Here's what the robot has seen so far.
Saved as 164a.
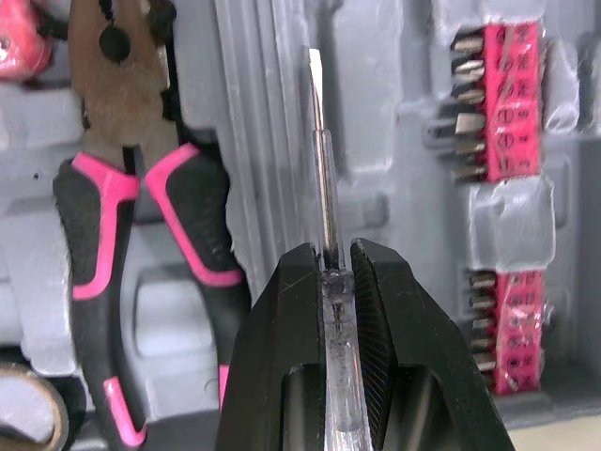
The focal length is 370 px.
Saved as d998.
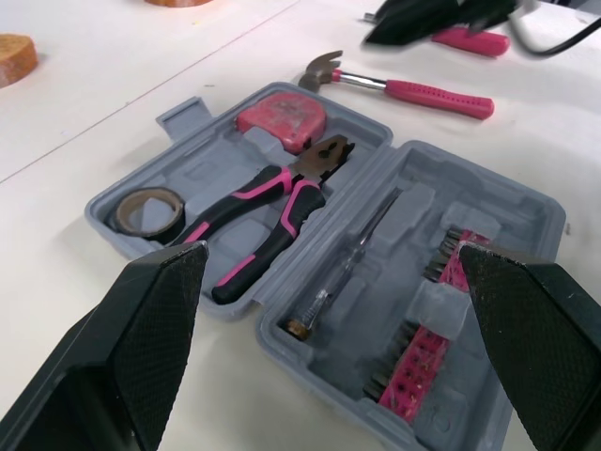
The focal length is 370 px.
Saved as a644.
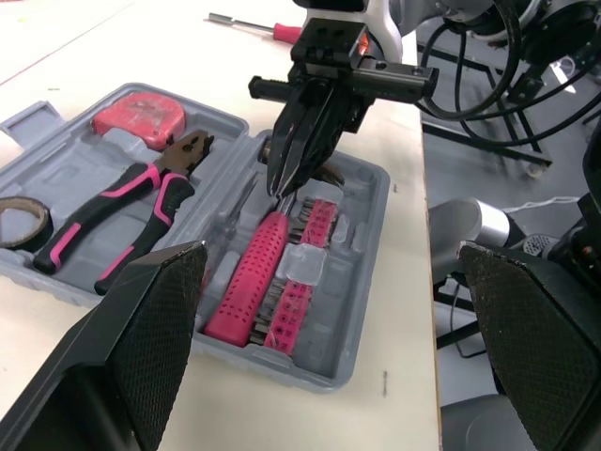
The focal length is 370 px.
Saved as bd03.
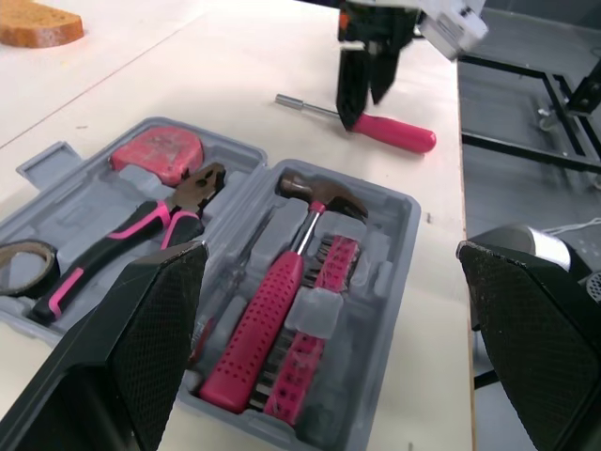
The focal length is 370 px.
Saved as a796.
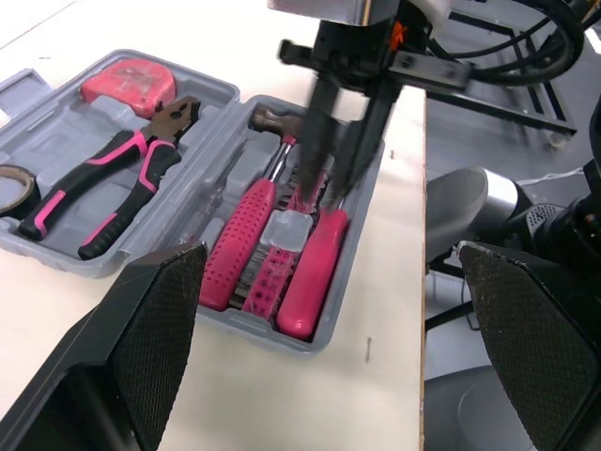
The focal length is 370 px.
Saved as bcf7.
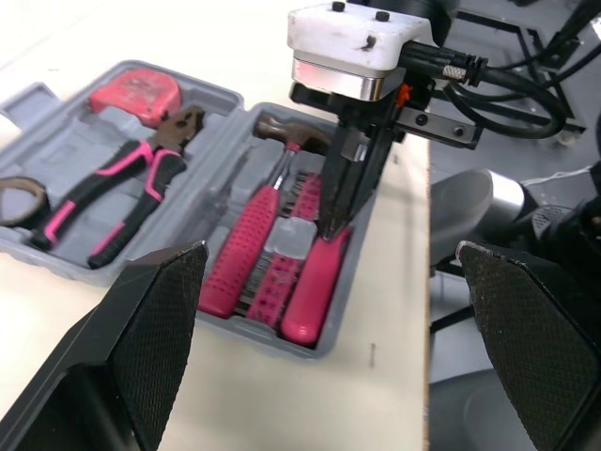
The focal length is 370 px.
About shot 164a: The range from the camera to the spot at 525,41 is 11.1 centimeters.
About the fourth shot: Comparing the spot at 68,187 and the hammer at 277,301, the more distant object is the spot at 68,187.
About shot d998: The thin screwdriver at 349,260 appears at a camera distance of 22.0 centimeters.
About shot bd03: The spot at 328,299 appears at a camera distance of 22.2 centimeters.
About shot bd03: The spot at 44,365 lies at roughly 5.6 centimeters from the camera.
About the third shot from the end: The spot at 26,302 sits 20.8 centimeters from the camera.
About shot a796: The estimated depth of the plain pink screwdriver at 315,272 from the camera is 22.1 centimeters.
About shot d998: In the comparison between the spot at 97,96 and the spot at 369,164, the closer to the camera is the spot at 369,164.
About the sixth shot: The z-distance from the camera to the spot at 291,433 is 18.8 centimeters.
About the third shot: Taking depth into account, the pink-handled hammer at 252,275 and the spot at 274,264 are 1.9 centimeters apart.
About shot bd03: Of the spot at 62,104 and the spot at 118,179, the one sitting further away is the spot at 62,104.
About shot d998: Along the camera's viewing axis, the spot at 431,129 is 33.2 centimeters out.
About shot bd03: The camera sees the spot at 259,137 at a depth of 36.0 centimeters.
